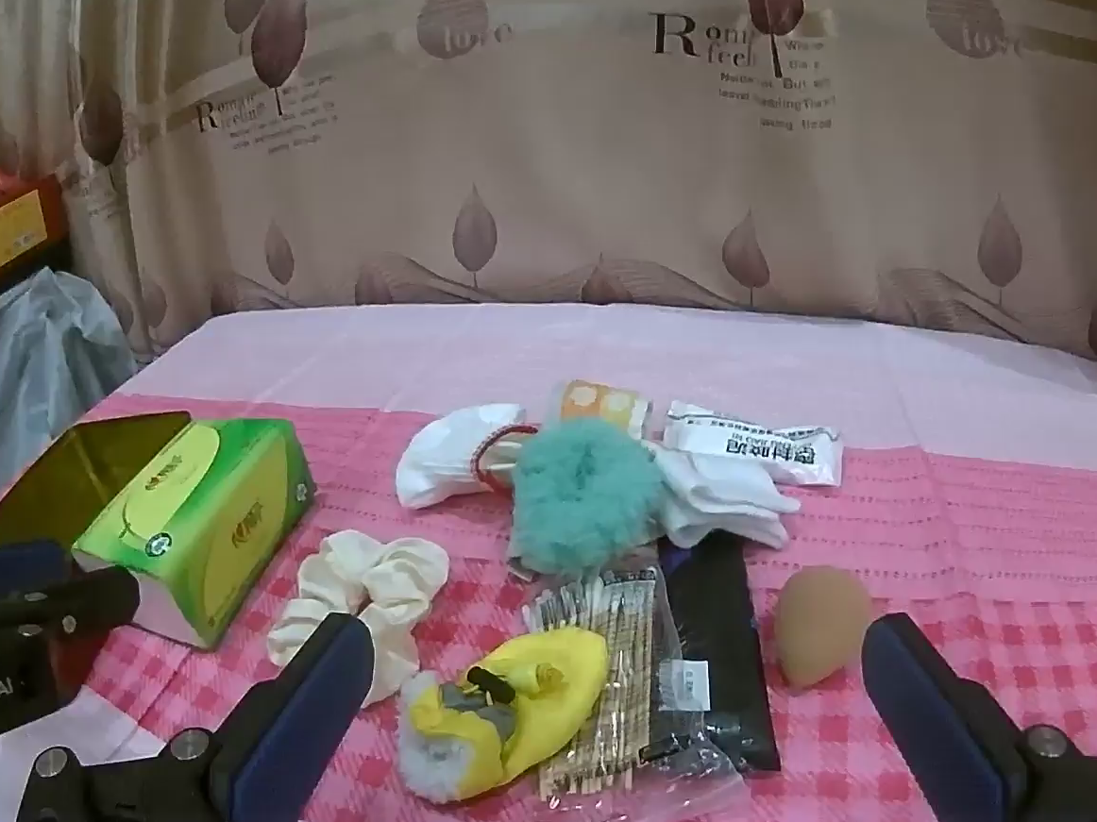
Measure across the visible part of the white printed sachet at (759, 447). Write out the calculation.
True size: about 11.1 cm
Endpoints: (664, 431), (839, 461)
Apparent size = sqrt((839 - 664)^2 + (461 - 431)^2) = 178 px
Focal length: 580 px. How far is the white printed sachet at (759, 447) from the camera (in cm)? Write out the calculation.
Depth = focal length * true size / apparent size = 580 * 11.1 / 178 = 36.2 cm
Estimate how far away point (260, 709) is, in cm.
6.9
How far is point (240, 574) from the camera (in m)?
0.261
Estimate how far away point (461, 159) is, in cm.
52.1
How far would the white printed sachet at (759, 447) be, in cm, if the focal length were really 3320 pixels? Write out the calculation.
Depth = focal length * true size / apparent size = 3320 * 11.1 / 178 = 207.0 cm
